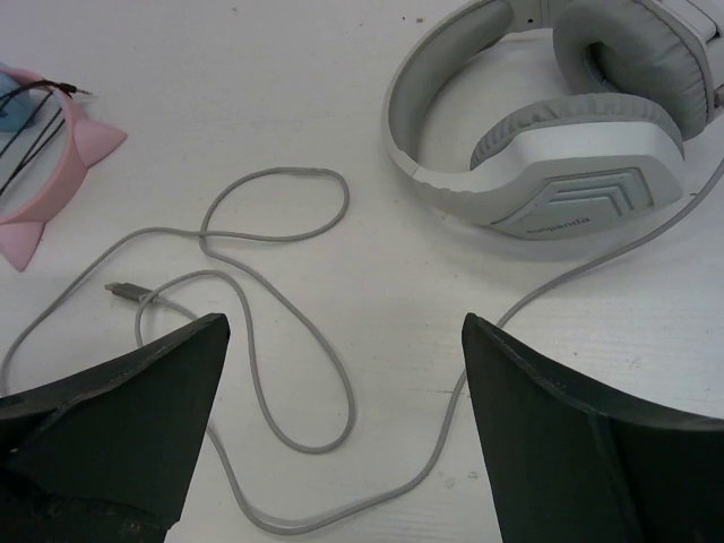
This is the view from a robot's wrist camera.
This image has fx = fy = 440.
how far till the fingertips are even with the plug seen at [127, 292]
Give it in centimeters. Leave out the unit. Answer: 15
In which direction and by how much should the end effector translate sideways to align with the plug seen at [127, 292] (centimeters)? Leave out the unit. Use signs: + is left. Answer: +20
